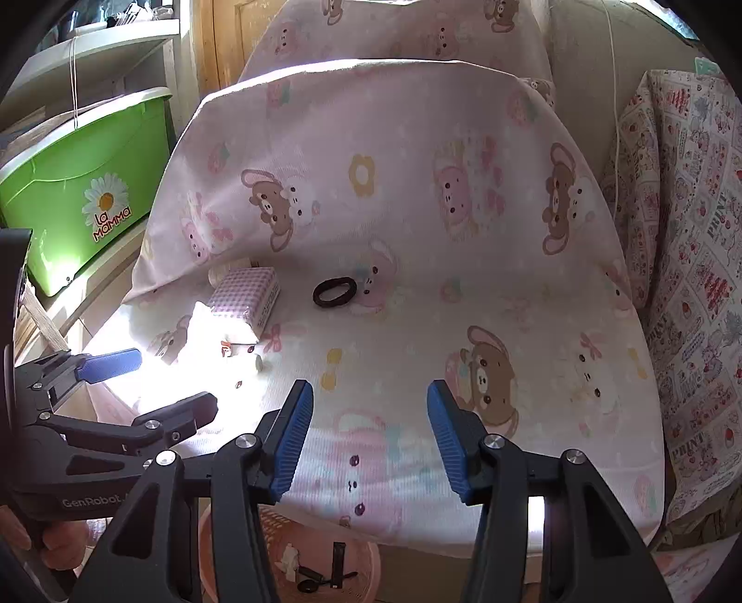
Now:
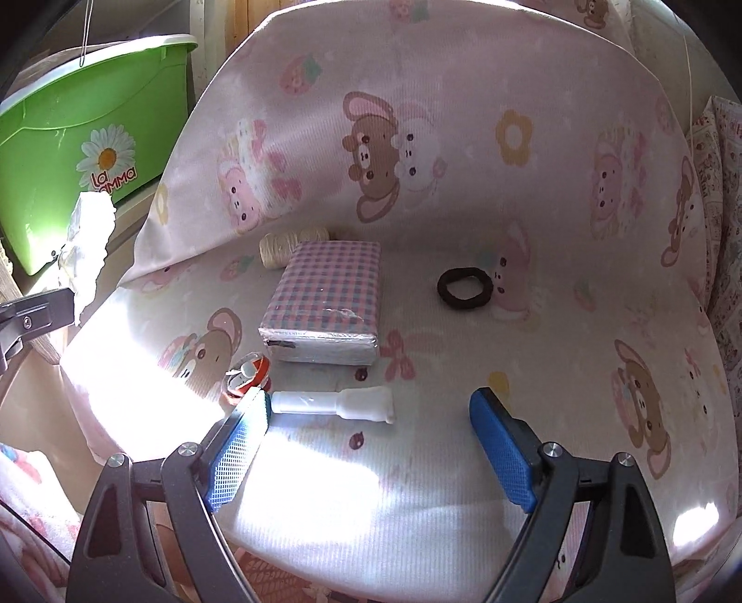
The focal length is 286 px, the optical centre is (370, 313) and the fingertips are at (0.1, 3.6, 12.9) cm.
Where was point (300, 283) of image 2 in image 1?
[219, 297]
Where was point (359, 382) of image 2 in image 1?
[248, 354]
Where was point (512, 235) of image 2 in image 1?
[377, 249]
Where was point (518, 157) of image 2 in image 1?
[367, 189]
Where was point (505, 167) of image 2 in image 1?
[358, 199]
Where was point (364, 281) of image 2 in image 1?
[251, 293]
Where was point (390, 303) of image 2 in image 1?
[281, 306]
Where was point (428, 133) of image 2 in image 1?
[304, 184]
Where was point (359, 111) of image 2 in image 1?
[251, 181]
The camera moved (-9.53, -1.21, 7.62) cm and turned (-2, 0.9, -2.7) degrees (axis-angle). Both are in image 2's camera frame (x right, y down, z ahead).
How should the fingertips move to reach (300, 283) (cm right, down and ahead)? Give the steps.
Same point in image 1: (219, 297)
Lens distortion: too large to triangulate
Estimated depth ≈ 14.1 cm
Right of the camera = (x − centre x) × depth / focal length = (300 − 370) × 14.1 / 286 = -3.5 cm
Down from the camera = (y − centre y) × depth / focal length = (283 − 313) × 14.1 / 286 = -1.5 cm
From the fingertips = (right, down, depth) − fingertips = (-3.5, -1.5, 14.1) − (0.1, 3.6, 12.9) = (-3.6, -5.1, 1.2) cm
Would closing now pinch that exact spot? no
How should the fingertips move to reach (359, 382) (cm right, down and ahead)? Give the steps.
Same point in image 1: (248, 354)
Lens distortion: too large to triangulate
Estimated depth ≈ 13.2 cm
Right of the camera = (x − centre x) × depth / focal length = (359 − 370) × 13.2 / 286 = -0.5 cm
Down from the camera = (y − centre y) × depth / focal length = (382 − 313) × 13.2 / 286 = 3.2 cm
From the fingertips = (right, down, depth) − fingertips = (-0.5, 3.2, 13.2) − (0.1, 3.6, 12.9) = (-0.6, -0.4, 0.3) cm
Would closing now pinch that exact spot? yes
